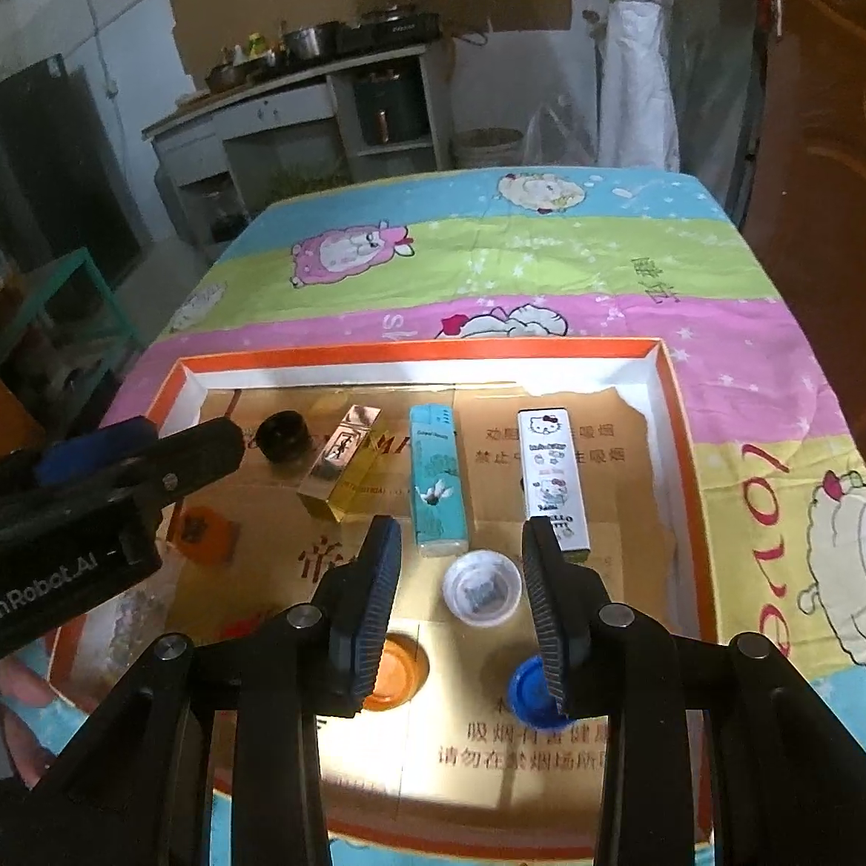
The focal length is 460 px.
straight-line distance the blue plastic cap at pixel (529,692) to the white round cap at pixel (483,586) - 0.047 m
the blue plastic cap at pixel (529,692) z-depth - 0.142 m
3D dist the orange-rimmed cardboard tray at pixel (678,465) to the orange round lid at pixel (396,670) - 0.144 m
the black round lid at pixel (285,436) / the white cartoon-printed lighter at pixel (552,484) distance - 0.141 m
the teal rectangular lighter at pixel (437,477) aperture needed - 0.023 m
